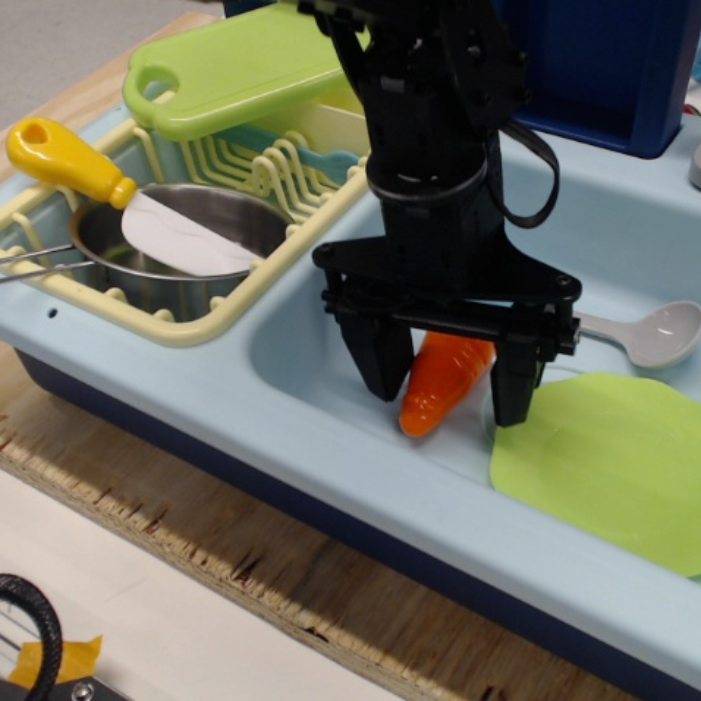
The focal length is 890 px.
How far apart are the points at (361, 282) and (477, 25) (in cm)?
11.7
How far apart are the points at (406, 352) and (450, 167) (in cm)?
11.7
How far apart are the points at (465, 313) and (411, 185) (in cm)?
6.5
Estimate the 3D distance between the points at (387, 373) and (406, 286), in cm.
5.5
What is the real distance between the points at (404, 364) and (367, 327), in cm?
4.4
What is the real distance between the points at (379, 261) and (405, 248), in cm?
2.5
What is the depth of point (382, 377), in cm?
35.7
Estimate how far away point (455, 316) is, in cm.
32.9
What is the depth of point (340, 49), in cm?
26.7
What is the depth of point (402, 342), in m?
0.371
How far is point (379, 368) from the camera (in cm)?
35.3
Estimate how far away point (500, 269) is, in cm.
31.7
